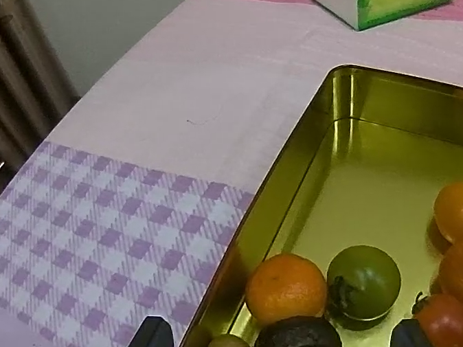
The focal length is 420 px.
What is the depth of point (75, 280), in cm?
24.2
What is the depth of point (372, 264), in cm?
19.3
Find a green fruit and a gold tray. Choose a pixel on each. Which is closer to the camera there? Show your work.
Green fruit: pixel (363, 276), depth ≈ 19.1 cm
Gold tray: pixel (359, 174), depth ≈ 26.1 cm
Depths: 19.1 < 26.1
Answer: green fruit
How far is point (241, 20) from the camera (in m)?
0.39
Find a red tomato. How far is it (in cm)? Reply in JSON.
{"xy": [447, 323], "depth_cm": 17.6}
